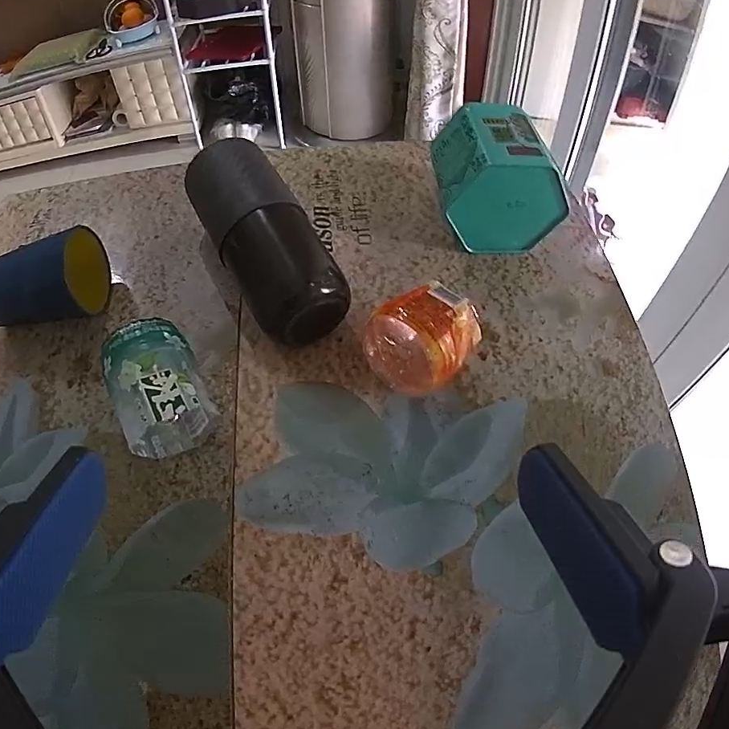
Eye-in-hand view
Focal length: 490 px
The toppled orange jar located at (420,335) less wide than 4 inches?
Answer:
yes
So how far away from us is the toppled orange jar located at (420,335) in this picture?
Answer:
11 inches
